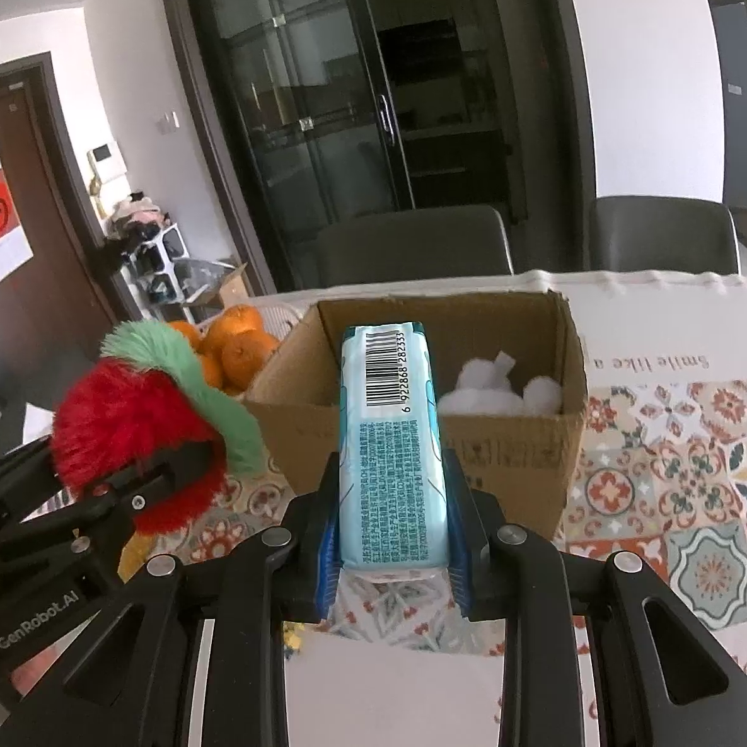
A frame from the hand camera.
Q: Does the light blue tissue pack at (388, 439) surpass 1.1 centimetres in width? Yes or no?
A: yes
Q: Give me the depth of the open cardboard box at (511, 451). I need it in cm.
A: 22 centimetres
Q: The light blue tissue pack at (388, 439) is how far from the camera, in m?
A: 0.09 metres
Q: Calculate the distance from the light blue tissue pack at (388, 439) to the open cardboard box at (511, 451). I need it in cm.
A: 15 centimetres
